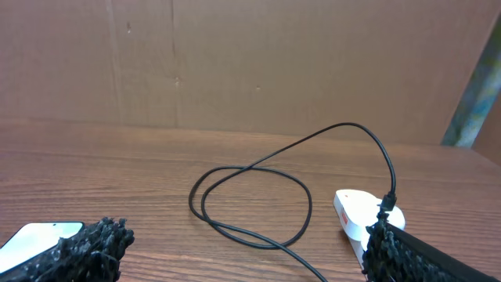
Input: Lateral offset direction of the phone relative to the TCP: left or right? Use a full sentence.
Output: Aligning the TCP with the phone requires a shift to the left.
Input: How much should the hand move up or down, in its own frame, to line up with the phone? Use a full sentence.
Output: In the gripper's frame, the phone sits relative to its pointing line, up or down, at 16 centimeters down.
